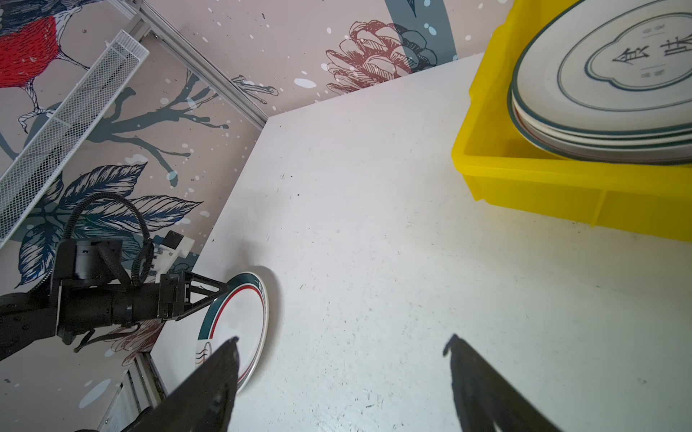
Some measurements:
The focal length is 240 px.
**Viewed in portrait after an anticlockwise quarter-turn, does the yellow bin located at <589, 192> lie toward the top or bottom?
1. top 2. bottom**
1.

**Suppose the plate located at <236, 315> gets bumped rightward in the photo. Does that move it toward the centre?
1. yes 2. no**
1.

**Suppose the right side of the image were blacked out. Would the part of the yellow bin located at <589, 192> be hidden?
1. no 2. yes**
2.

